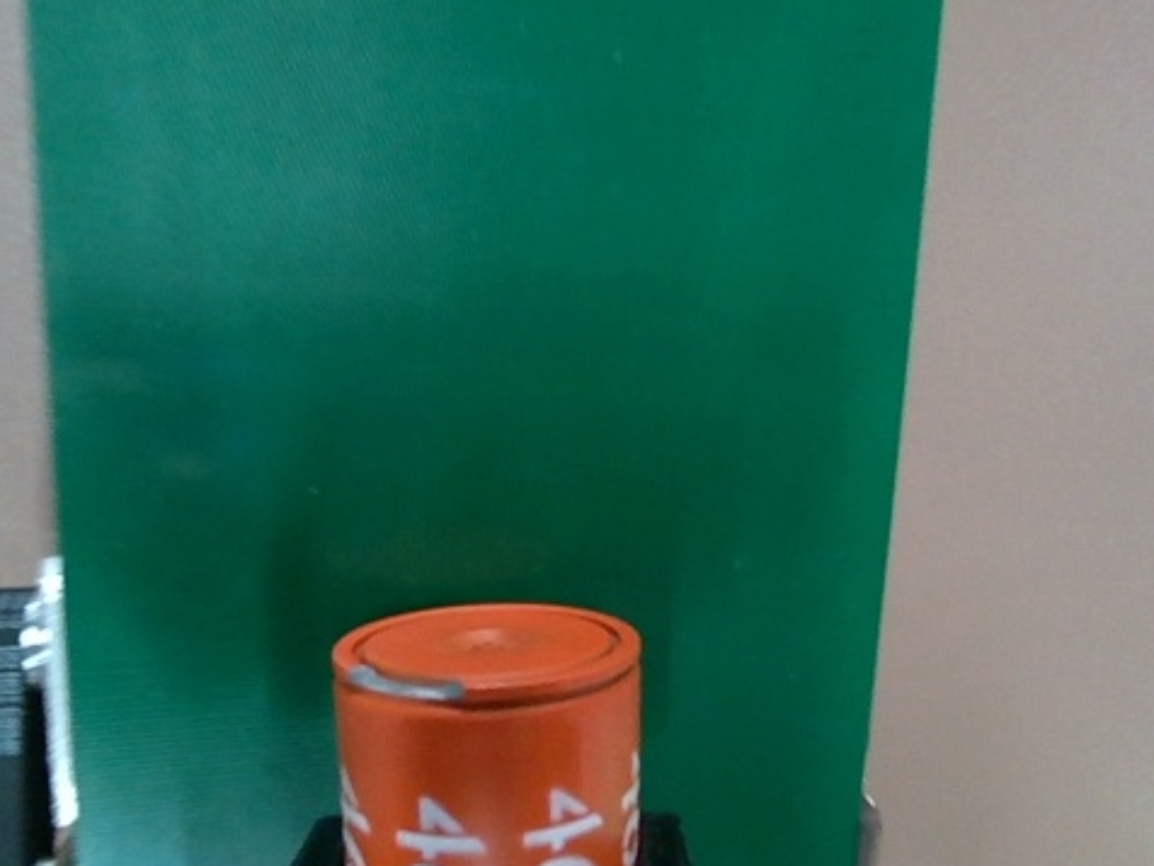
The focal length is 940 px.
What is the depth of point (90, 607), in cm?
15.4
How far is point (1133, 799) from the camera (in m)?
0.304
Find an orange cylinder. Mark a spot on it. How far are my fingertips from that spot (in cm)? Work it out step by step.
Where the fingertips would meet: at (498, 865), depth: about 16.4 cm
Orange cylinder: at (488, 719), depth: about 11.8 cm
Ahead = object depth - fingertip depth = 11.8 - 16.4 = -4.6 cm
Right of the fingertips: about 0.2 cm
Down from the fingertips: about -3.6 cm
Total distance = sqrt(ahead^2 + right^2 + down^2) = sqrt((-4.6)^2 + 0.2^2 + (-3.6)^2) = 5.8 cm
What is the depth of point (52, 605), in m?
0.151
